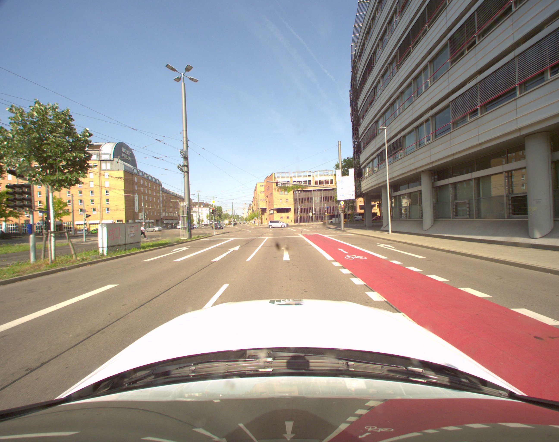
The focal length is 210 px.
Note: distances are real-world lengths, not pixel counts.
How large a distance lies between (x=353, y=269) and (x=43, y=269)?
1010 centimetres

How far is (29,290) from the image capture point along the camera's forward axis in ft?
16.0

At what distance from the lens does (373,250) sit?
9.65 metres

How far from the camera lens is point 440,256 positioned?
7.76 m

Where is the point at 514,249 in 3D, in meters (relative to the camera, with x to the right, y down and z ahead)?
(8.70, 1.09, 7.87)

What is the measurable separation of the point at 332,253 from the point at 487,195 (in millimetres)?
9042

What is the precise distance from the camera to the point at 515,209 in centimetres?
1111

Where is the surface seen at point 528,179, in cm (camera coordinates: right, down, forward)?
(950, -154, 812)

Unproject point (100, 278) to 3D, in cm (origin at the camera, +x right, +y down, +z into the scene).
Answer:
(-503, 160, 574)

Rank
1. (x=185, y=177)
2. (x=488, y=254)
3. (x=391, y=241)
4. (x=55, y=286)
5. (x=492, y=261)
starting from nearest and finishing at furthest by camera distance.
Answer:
1. (x=55, y=286)
2. (x=492, y=261)
3. (x=488, y=254)
4. (x=391, y=241)
5. (x=185, y=177)

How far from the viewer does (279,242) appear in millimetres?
14387

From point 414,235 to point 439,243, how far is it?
13.0 ft

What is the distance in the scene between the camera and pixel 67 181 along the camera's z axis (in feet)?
25.4

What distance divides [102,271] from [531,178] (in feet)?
51.5

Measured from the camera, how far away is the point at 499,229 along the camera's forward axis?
9.55 m

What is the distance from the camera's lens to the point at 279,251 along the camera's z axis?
10121 mm

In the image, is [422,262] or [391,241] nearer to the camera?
[422,262]

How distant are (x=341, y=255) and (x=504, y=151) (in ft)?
30.0

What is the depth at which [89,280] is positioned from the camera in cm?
559

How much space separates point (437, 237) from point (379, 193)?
633 inches

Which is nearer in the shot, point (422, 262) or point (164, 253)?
point (422, 262)

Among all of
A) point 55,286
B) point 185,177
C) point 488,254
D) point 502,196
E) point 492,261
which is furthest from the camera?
point 185,177

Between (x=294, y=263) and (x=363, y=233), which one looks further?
(x=363, y=233)
